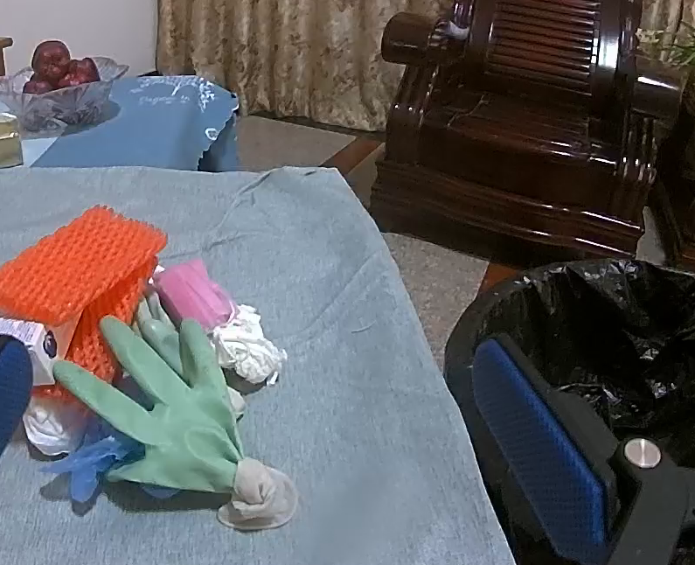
### Estimate how far the point at x=472, y=66 lies from the point at x=371, y=224 in the physical scene. In m, please. Just the number.
1.47

### Estimate how far the point at x=246, y=52 lies from the point at x=26, y=157 in the physical scene. In m, please. Just the number.
1.85

### Estimate how far the point at x=488, y=75 lies from the point at x=602, y=170 in the physical scene. In m, please. Just the number.
0.70

